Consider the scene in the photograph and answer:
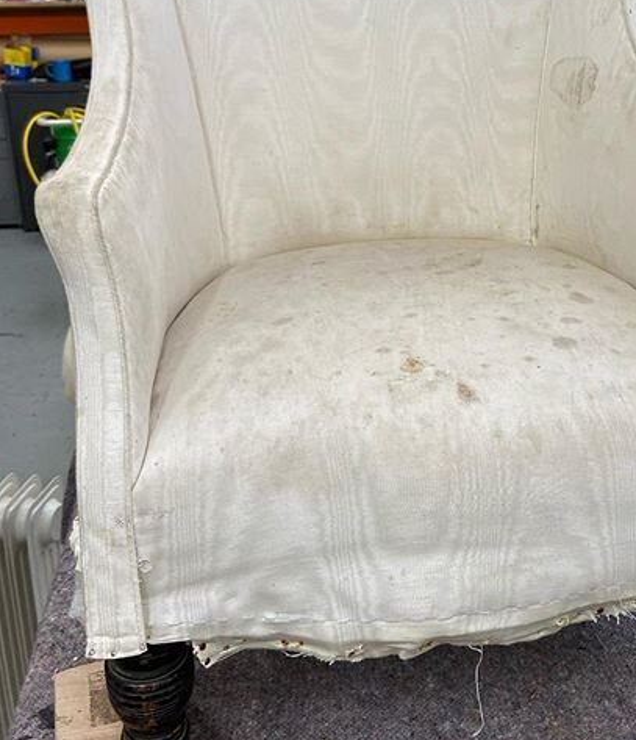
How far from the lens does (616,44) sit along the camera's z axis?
1003mm

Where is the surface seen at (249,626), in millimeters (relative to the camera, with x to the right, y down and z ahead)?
(-55, 209, 803)

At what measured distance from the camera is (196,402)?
791 mm

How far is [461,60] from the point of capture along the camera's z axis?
118 centimetres

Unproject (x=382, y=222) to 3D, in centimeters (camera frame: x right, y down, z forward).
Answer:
(8, -19, 122)

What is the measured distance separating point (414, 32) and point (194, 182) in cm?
35

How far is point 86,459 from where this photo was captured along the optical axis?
760 mm

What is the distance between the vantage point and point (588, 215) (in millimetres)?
1073

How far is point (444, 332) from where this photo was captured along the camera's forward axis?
0.86 m

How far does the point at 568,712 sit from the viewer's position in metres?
0.98

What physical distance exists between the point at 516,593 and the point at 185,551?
0.90 ft

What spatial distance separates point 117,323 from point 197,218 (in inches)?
13.0

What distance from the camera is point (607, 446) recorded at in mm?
761

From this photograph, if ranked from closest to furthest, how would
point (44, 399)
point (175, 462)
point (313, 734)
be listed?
point (175, 462) → point (313, 734) → point (44, 399)

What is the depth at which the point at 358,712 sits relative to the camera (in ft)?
3.27

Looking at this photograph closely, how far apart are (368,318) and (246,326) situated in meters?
0.11

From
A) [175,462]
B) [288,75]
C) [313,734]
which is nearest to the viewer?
[175,462]

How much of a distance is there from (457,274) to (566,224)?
21 cm

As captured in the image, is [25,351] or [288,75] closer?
[288,75]

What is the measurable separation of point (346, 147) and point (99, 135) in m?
0.43

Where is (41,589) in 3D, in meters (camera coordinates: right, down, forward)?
(-0.36, 0.29, 1.31)

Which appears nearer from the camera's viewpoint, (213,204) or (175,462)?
(175,462)
